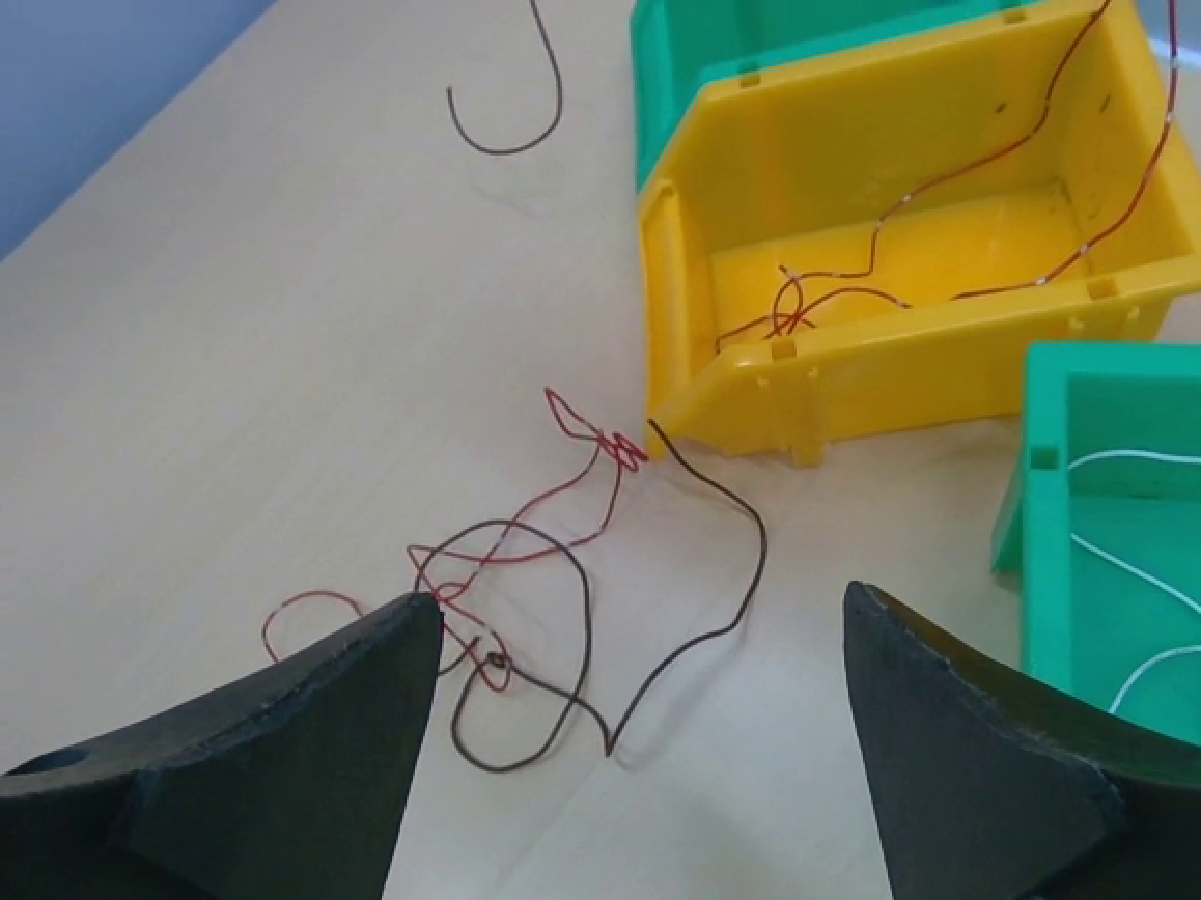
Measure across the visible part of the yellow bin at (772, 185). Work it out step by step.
Physical size ≈ 17.8 cm
Edge pixels: (646, 302), (1193, 165)
Apparent size = sqrt((1193 - 646)^2 + (302 - 165)^2) = 564 px
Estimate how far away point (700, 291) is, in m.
0.319
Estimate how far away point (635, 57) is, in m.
0.373
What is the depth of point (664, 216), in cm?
31.7
